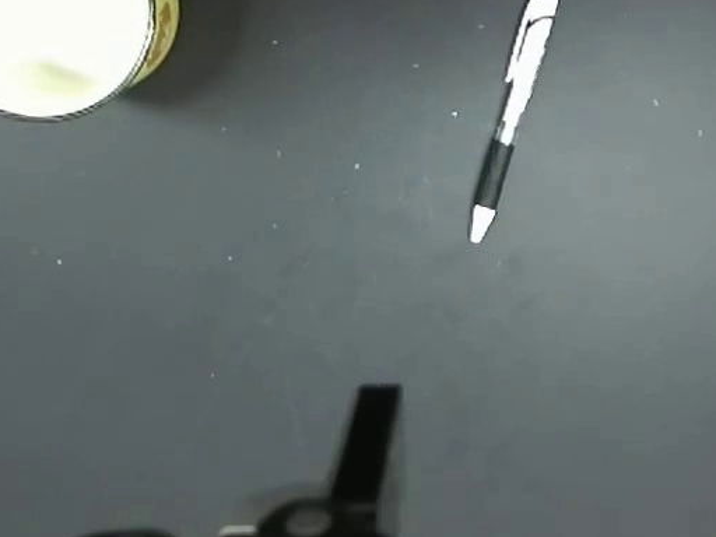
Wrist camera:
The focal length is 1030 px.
depth to the point at (669, 160) - 20.8 in
the point at (362, 302) depth value - 21.8 in
camera depth of the point at (94, 176) - 21.3 in
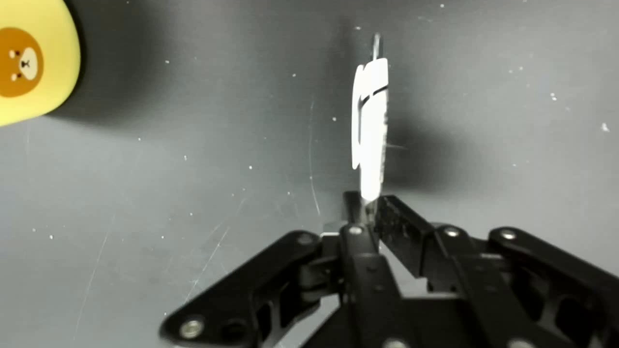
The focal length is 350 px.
depth to the point at (589, 143) - 6.9 in
the point at (373, 300) depth value - 3.4 in
camera depth of the point at (589, 222) - 7.5 in
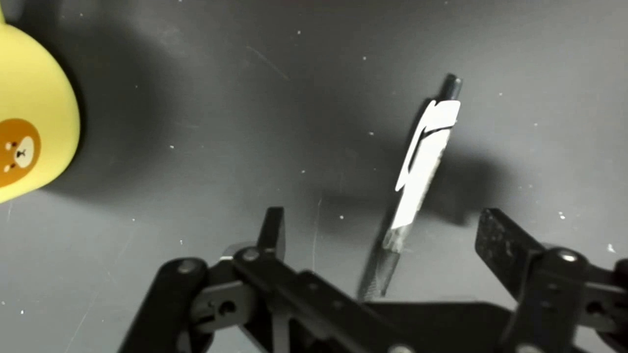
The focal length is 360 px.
depth to the point at (277, 297) - 3.7 in
the point at (270, 304) depth value - 3.8 in
camera depth of the point at (368, 132) - 6.8 in
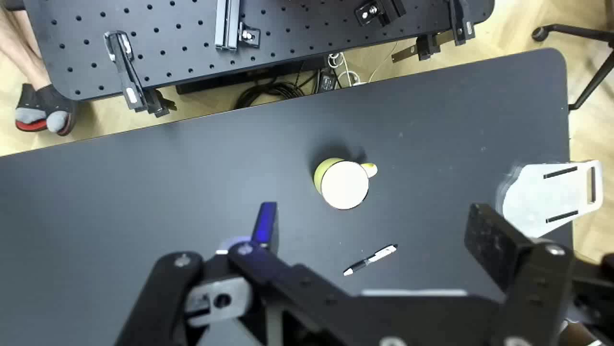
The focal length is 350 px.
depth to the point at (225, 292) - 4.5 in
the point at (193, 188) depth value - 27.4 in
camera depth of the point at (153, 233) - 27.4 in
